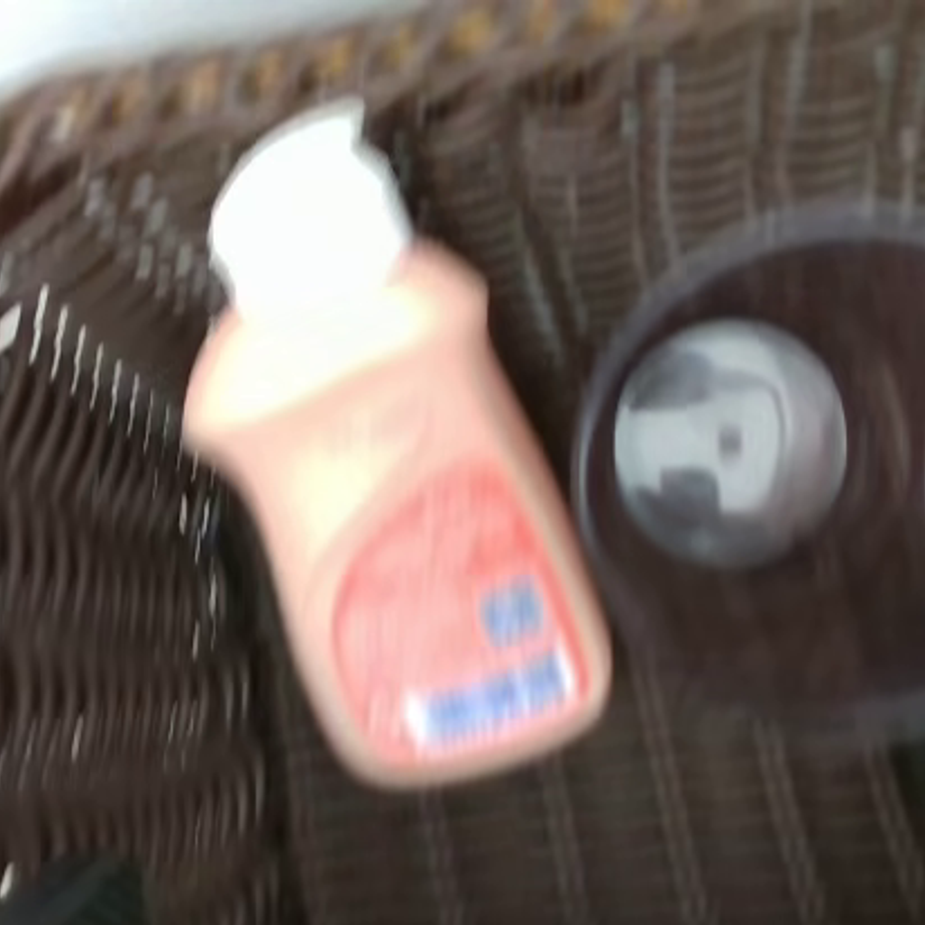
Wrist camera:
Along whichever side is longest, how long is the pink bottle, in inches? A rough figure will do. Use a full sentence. Based on the photo, the length of the pink bottle is estimated at 4 inches.
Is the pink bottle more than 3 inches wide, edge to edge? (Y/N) N
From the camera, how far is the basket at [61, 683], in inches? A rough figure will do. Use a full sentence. Relative to the camera, the basket at [61, 683] sits at a depth of 8 inches.
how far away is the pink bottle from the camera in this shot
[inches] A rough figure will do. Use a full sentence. Relative to the camera, the pink bottle sits at a depth of 8 inches.
